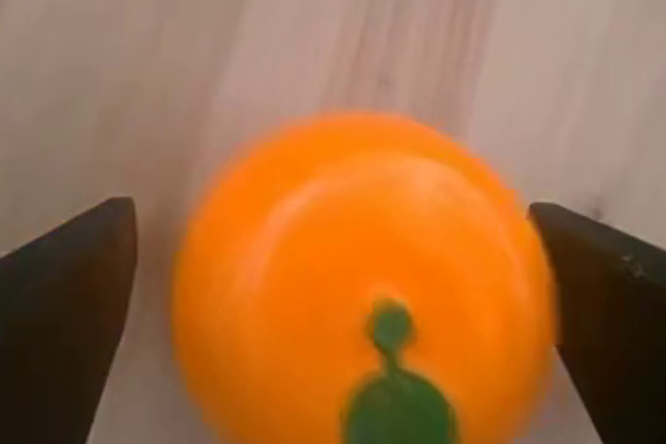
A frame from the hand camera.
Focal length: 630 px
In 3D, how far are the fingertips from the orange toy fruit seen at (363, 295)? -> 3.2 centimetres.
